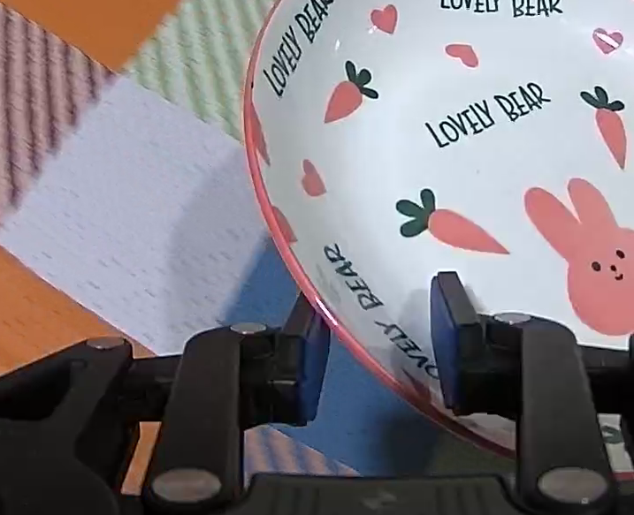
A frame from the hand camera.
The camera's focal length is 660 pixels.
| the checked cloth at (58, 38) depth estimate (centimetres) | 36.0 |
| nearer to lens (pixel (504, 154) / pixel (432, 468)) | pixel (504, 154) |
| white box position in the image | Not found |
